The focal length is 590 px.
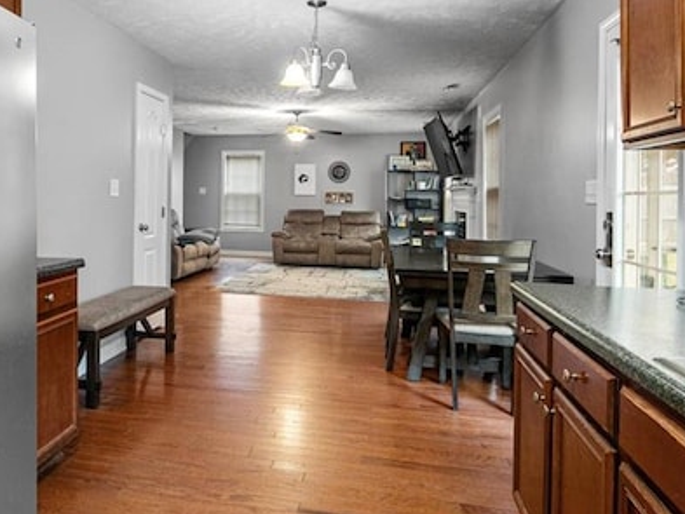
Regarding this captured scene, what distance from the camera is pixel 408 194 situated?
10932 mm

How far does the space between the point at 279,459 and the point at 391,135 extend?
373 inches

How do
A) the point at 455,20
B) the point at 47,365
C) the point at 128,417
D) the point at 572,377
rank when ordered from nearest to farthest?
1. the point at 572,377
2. the point at 47,365
3. the point at 128,417
4. the point at 455,20

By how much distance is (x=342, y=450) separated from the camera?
2807 mm

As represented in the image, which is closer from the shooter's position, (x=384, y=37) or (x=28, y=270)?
(x=28, y=270)

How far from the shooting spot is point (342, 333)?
525 cm

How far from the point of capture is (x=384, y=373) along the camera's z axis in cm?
410

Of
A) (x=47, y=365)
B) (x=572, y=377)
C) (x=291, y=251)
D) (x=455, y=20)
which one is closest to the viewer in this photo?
(x=572, y=377)

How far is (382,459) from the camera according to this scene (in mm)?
2743

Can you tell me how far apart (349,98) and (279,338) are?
3.70 meters

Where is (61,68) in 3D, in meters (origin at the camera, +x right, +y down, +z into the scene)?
(-1.74, -1.17, 3.45)

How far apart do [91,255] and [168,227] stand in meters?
1.41

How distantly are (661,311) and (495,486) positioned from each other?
3.61ft

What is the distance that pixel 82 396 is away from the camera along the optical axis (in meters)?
3.35

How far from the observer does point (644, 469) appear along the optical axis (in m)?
1.17

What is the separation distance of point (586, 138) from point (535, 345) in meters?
2.05

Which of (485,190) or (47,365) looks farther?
(485,190)

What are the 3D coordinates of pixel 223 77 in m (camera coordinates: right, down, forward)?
(-1.25, -1.88, 6.08)

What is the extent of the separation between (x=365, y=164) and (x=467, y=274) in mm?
8169

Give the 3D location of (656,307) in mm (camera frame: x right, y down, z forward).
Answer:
(894, 145, 1874)

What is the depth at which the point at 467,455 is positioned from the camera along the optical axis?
9.34 feet

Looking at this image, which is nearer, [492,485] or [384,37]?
[492,485]

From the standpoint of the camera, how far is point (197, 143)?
11785 mm
